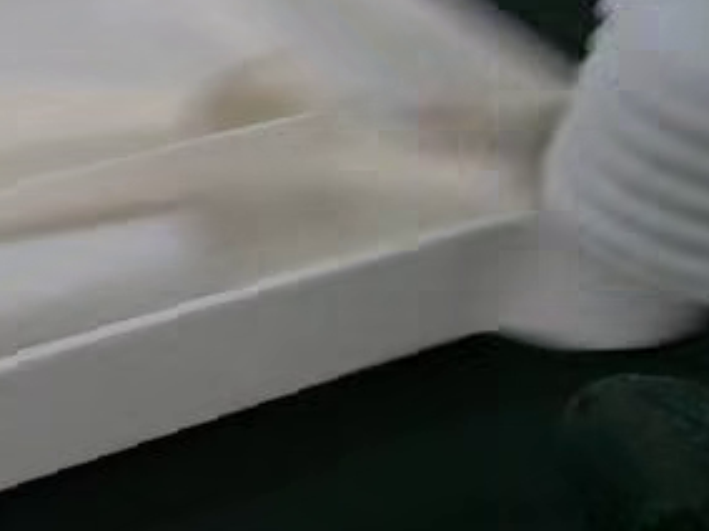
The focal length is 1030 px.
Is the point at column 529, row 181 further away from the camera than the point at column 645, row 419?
yes
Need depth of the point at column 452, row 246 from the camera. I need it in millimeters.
200 millimetres
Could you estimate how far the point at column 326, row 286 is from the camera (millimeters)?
191 millimetres
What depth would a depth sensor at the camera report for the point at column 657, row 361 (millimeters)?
220 millimetres
